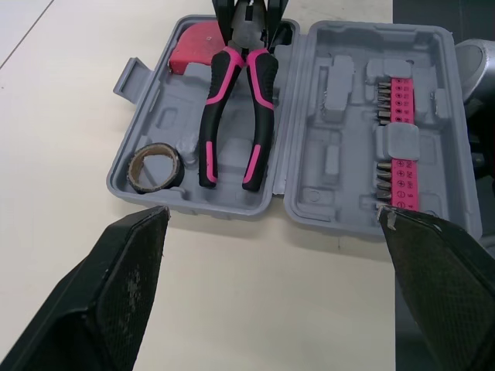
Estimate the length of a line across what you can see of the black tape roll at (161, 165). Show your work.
Physical span ≈ 4.0 cm
Edge pixels: (128, 173), (181, 161)
Span in pixels = √((181 − 128)² + (173 − 161)²) = 54 px
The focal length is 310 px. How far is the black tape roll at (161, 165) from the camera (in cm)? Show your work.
Depth = focal length × physical span ÷ span in pixels = 310 × 4.0 ÷ 54 = 23.0 cm
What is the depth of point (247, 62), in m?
0.217
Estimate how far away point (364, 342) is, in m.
0.175
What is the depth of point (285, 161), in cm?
21.0
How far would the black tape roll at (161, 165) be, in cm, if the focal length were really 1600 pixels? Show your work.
Depth = focal length × physical span ÷ span in pixels = 1600 × 4.0 ÷ 54 = 118.5 cm
